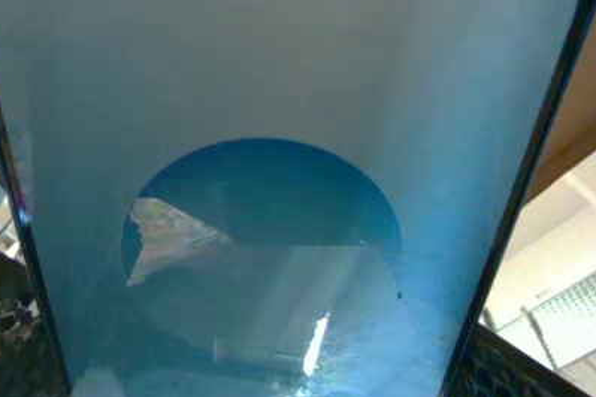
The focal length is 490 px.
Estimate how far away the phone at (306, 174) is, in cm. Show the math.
Real size ≈ 8.3 cm
Edges: (3, 171), (530, 177)
Apparent size = √((530 − 3)² + (177 − 171)²) = 527 px
Distance from the camera = focal length × real size ÷ apparent size = 490 × 8.3 ÷ 527 = 7.7 cm
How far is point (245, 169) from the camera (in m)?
0.076
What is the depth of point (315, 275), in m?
0.086
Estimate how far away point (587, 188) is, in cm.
265.4
